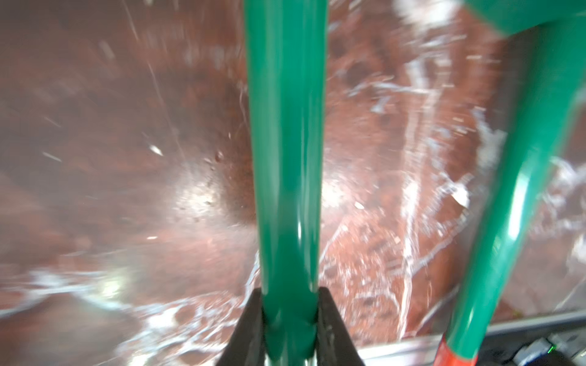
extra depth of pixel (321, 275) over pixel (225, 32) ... 63 millimeters
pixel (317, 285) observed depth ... 77 millimeters
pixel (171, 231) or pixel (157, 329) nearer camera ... pixel (171, 231)
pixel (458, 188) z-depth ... 143 millimeters
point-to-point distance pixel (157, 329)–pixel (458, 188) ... 231 millimeters
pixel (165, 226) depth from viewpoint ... 117 millimeters
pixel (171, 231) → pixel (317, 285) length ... 89 millimeters
